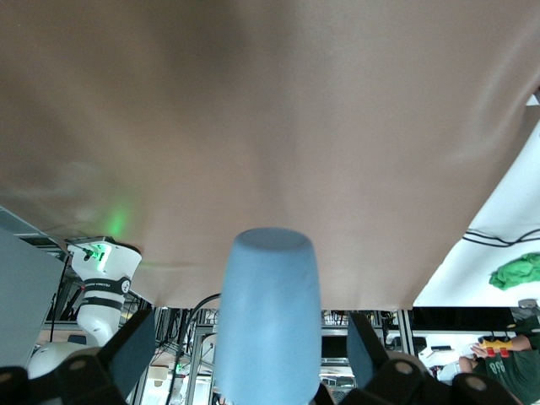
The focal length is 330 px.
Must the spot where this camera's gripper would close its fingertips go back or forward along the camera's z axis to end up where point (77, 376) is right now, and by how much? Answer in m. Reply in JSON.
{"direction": "back", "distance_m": 0.064}

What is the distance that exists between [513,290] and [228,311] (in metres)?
1.371

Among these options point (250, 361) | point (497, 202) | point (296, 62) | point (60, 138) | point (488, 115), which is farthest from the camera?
point (497, 202)

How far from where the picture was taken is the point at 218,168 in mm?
648

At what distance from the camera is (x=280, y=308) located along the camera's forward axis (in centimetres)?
17.8

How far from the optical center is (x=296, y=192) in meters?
0.706

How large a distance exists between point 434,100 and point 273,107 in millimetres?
241

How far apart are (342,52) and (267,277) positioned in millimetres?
358

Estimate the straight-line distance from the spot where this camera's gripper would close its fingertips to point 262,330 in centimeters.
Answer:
1.2

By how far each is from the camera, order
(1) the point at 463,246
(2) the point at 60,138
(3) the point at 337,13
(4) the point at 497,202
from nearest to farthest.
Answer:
(3) the point at 337,13 → (2) the point at 60,138 → (4) the point at 497,202 → (1) the point at 463,246

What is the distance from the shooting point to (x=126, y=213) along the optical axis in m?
0.824

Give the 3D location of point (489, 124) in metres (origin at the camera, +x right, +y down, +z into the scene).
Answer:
(0.346, -0.130, 0.517)

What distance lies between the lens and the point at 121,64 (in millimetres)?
458

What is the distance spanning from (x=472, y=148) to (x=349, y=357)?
1.805 ft

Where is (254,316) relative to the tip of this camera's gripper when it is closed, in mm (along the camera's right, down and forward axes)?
(0, -2, 13)

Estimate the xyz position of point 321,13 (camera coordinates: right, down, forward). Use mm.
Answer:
(58, -230, 388)

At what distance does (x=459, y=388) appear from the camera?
0.309 feet

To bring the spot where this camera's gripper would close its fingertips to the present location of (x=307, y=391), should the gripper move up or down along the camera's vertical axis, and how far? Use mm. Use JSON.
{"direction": "down", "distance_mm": 38}

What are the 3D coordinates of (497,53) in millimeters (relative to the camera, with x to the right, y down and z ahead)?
(291, -198, 420)

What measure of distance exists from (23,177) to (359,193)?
735mm

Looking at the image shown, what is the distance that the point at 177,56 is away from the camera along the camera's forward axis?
0.444 meters

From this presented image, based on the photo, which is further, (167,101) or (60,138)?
(60,138)

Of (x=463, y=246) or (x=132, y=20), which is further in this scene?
(x=463, y=246)

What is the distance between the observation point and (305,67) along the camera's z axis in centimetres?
44.9

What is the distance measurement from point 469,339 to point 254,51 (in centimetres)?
213.2

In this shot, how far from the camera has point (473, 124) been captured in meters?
0.519
